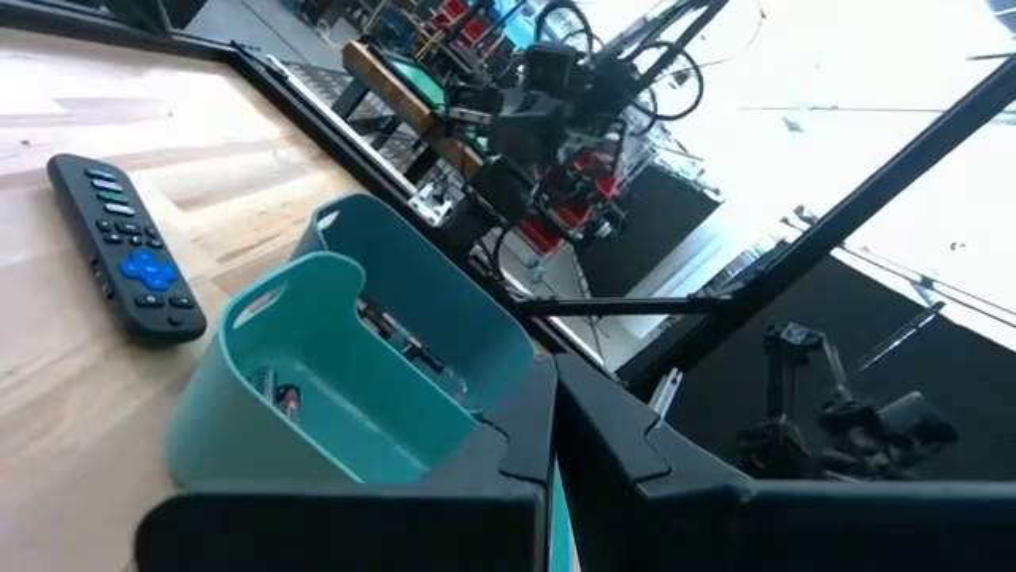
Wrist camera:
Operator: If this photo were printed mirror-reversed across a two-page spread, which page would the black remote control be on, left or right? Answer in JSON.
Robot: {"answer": "right"}
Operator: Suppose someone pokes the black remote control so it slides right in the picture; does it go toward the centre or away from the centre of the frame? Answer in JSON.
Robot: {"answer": "toward the centre"}
